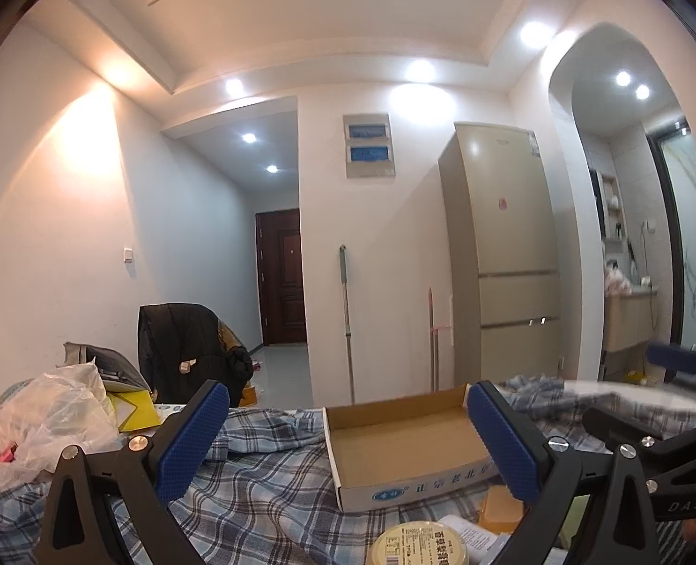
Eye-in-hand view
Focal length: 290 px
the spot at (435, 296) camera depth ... 5.8 ft
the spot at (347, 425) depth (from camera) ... 1.3 ft
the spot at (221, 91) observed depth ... 5.6 ft
